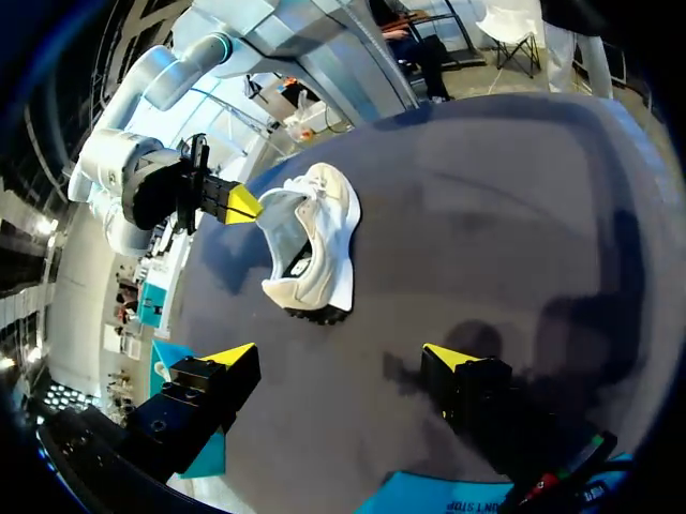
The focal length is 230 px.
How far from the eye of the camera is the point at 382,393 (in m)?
0.252

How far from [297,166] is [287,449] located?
647mm

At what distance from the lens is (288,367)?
350 millimetres

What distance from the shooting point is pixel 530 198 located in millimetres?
217

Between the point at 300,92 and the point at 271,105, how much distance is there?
64.6cm

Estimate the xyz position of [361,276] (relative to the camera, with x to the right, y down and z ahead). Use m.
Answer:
(0.031, 0.021, 0.333)

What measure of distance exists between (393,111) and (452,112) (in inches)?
18.05

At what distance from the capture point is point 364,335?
0.296 m

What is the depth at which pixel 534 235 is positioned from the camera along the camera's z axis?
20.5 cm

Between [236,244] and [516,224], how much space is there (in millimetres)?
659

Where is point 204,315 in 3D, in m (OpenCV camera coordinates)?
(-0.429, 0.167, 0.606)

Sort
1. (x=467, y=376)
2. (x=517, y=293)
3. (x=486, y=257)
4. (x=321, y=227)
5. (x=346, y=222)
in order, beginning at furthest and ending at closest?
(x=346, y=222) → (x=321, y=227) → (x=486, y=257) → (x=517, y=293) → (x=467, y=376)

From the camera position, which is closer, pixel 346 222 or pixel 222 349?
pixel 346 222

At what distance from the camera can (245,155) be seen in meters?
2.792

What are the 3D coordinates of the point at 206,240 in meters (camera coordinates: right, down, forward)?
(-0.555, -0.091, 0.815)

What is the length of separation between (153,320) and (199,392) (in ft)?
5.393

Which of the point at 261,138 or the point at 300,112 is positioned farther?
the point at 261,138

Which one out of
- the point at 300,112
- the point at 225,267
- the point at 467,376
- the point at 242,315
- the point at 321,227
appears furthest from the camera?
the point at 300,112

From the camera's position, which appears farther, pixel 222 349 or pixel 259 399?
pixel 222 349

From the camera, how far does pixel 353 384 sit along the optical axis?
0.277 meters

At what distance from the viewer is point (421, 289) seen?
0.275 m

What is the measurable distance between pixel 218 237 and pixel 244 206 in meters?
0.626

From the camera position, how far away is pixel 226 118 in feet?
8.130
